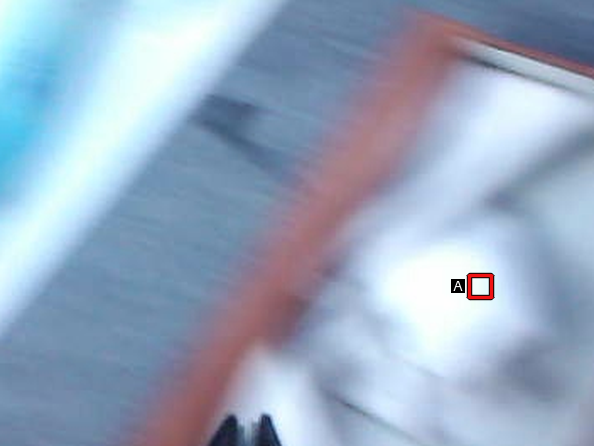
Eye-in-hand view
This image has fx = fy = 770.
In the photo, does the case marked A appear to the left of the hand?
nope
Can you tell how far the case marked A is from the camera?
16.3 cm
